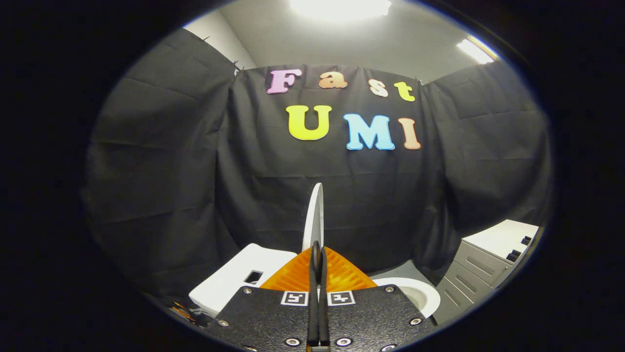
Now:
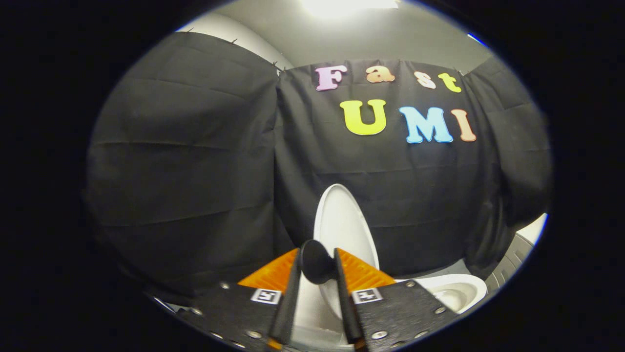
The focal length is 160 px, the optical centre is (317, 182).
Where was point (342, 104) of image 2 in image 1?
[288, 109]
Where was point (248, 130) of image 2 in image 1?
[194, 131]
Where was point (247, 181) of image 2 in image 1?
[190, 182]
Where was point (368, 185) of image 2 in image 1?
[305, 188]
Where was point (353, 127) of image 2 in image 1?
[295, 132]
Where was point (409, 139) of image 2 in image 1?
[349, 145]
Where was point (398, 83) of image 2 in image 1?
[349, 90]
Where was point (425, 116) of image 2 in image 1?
[368, 124]
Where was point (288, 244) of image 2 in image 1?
[231, 245]
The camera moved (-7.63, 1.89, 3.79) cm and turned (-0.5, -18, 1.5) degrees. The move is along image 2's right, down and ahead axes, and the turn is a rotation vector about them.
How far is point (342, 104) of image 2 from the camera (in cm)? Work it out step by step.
Same point in image 1: (288, 109)
Lens distortion: too large to triangulate
Estimated depth ≈ 100.0 cm
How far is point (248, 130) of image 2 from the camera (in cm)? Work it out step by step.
Same point in image 1: (194, 131)
Lens distortion: too large to triangulate
Estimated depth ≈ 86.7 cm
